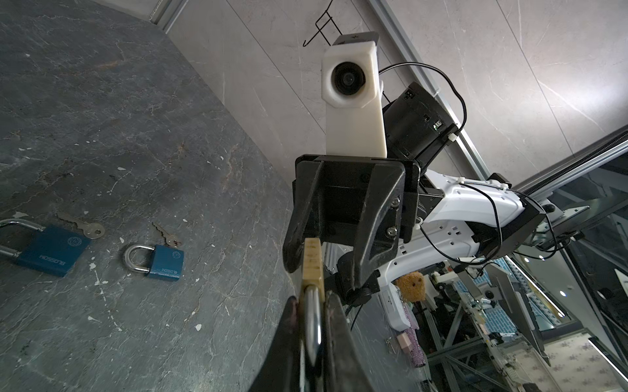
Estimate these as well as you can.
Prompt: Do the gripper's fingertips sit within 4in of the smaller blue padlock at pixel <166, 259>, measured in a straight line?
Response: no

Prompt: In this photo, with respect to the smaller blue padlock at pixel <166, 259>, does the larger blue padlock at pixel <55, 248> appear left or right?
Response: left

